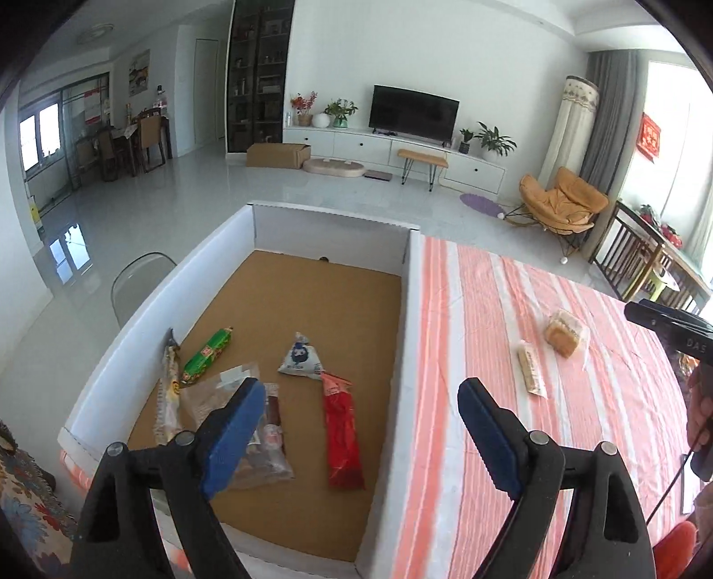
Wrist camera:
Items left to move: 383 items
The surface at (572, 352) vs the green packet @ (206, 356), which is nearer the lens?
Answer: the green packet @ (206, 356)
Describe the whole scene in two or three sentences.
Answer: A bright living room with a shiny tiled floor is seen from above a table, with black gripper arms at the bottom of the view. A large open box with a brown base and white sides holds several packets, and more items lie on the striped cloth beside it. Farther back are a TV on a long white cabinet, potted plants and a tan lounge chair.
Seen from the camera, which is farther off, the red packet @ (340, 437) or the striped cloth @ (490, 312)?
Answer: the striped cloth
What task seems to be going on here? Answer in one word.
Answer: Sorting
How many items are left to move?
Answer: There are 383 items left to move.
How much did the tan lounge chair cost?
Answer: I can't tell the chair's price from the photo.
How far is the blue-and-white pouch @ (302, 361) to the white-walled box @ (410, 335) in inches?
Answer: 5.0 in
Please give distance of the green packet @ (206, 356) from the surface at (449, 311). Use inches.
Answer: 14.3 in
